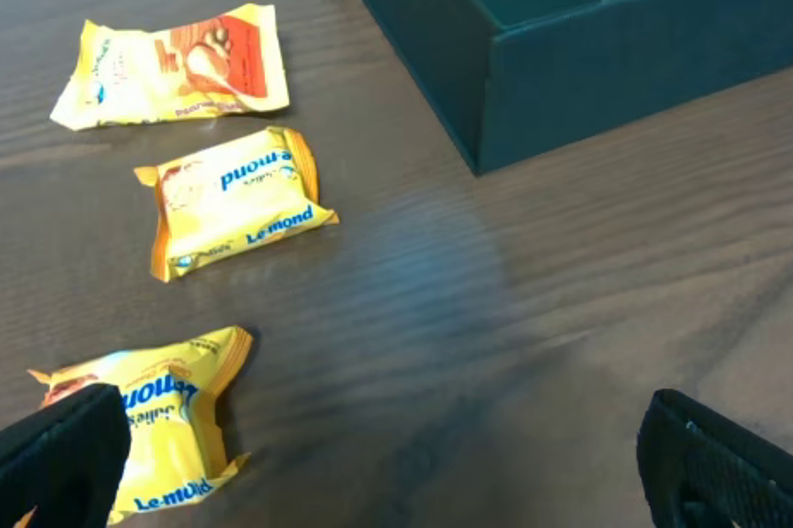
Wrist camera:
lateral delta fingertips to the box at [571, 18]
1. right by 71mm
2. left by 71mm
1
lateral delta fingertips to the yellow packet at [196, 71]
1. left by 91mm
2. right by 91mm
1
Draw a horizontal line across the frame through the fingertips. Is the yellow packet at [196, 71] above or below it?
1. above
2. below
1
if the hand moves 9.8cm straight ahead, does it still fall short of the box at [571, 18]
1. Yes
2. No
1
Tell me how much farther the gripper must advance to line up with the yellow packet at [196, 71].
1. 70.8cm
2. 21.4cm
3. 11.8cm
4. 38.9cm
2
